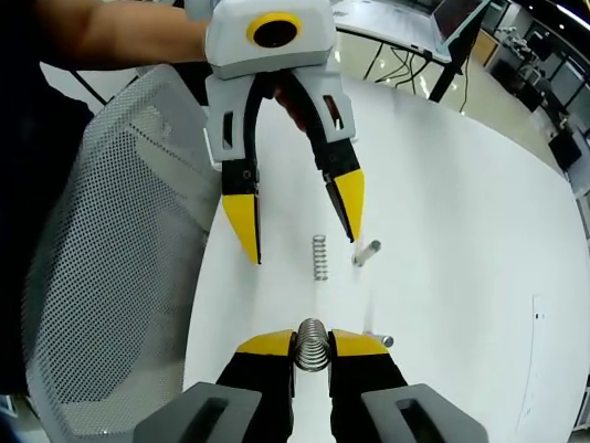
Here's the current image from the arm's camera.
> Looking at this photo, what's the depth of the point at 251,71 (centimeters)?
12.3
> Looking at this photo, what's the depth of the point at 188,161 (centimeters)?
27.5
> Looking at this photo, what's the depth of the point at 477,241 (centimeters)?
29.0
> Looking at this photo, what's the depth of the point at 380,154 (centimeters)?
34.5
> Looking at this photo, what's the depth of the point at 297,175 (centimeters)?
31.6
> Looking at this photo, what's the depth of the point at 248,351 (centimeters)?
8.4
> Can you tell how far the point at 350,122 is from the camera (centimeters)?
14.4
> What is the Euclidean distance between the point at 477,241 and the point at 380,154 (centimeters)?
21.5
